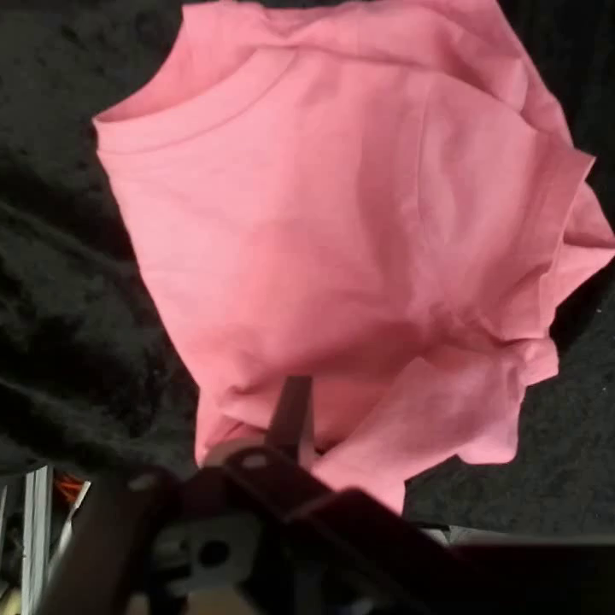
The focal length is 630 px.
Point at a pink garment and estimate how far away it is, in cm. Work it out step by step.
Location: (302, 231)
Edge pixels: (154, 303), (592, 164)
Span in pixels = √((592 − 154)² + (303 − 164)²) = 460 px
Actual span ≈ 18.7 cm
Depth = focal length × actual span / span in pixels = 630 × 18.7 / 460 = 25.6 cm
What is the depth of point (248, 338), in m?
0.255
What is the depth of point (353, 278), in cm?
25.1
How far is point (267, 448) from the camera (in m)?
0.119
